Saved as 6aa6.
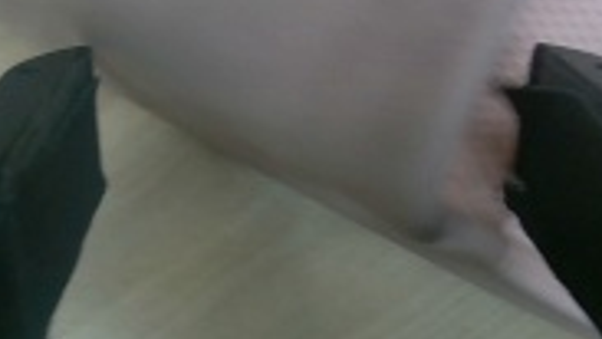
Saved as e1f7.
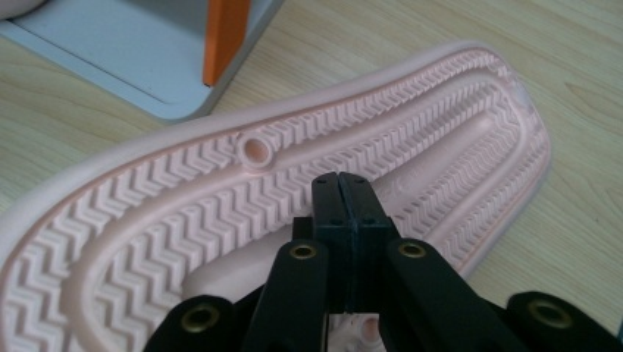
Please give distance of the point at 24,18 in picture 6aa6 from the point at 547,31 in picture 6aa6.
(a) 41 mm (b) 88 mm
b
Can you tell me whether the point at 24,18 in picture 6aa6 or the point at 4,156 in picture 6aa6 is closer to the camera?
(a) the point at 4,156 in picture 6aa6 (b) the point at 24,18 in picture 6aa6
a
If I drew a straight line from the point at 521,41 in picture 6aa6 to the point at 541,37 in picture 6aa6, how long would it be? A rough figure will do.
10 mm
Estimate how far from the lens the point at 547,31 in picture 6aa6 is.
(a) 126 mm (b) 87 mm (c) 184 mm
a
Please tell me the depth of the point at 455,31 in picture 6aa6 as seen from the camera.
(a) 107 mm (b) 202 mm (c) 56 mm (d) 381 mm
a
